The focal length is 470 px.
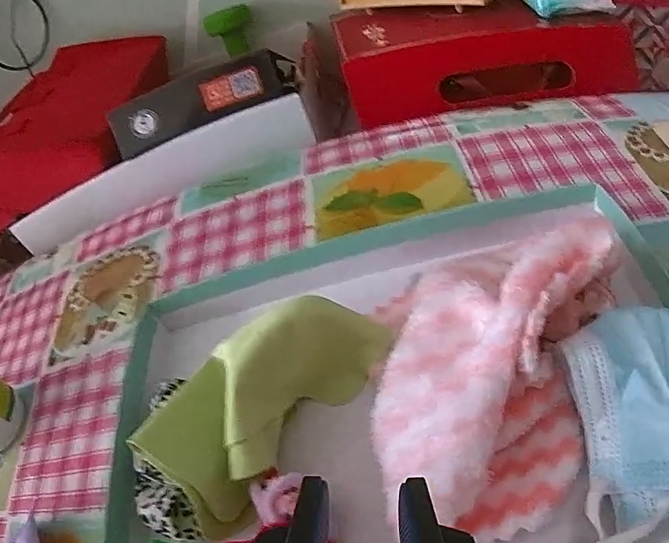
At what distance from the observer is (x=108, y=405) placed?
28.1cm

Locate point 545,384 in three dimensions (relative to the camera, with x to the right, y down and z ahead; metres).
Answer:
(0.088, 0.044, 0.175)

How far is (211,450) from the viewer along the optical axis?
0.19m

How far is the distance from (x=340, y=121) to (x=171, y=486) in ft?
1.60

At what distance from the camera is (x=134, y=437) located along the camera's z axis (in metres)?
0.19

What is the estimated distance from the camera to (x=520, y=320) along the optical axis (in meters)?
0.16

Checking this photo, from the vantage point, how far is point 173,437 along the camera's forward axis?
19.0 centimetres

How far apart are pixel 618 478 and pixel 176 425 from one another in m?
0.19

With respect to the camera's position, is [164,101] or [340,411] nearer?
[340,411]

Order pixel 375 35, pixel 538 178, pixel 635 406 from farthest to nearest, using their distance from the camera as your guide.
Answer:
pixel 375 35 → pixel 538 178 → pixel 635 406

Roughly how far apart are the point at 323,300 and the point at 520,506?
0.397 feet

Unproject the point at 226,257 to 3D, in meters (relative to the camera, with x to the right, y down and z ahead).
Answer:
(-0.080, -0.012, 0.340)

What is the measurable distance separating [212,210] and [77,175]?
0.22 meters

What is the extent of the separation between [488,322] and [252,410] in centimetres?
10.4

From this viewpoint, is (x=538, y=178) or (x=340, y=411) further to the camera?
(x=538, y=178)

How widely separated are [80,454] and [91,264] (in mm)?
202

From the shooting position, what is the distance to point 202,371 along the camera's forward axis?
222mm

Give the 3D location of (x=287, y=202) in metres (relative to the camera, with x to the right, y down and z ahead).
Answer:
(-0.037, -0.054, 0.361)

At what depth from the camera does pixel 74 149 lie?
1.482ft

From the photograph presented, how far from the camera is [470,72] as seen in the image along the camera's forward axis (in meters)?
0.45

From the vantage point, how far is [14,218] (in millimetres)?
513

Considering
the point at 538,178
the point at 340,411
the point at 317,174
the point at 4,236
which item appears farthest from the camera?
the point at 4,236

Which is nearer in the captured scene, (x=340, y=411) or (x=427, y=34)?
(x=340, y=411)
